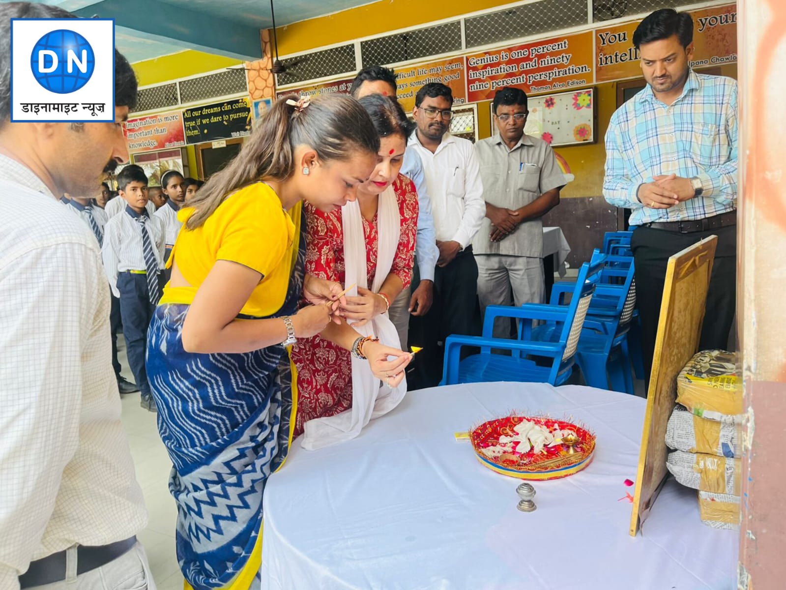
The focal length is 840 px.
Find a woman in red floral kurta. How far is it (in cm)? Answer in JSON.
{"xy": [329, 264], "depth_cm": 221.5}
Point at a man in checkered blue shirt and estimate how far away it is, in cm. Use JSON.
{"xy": [675, 172], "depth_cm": 273.7}
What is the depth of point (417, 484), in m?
1.839
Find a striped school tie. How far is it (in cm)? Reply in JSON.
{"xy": [149, 262], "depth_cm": 468.8}
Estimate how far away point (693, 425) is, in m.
1.675
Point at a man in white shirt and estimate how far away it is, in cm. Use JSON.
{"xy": [450, 231], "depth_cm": 354.7}
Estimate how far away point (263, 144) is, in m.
2.059
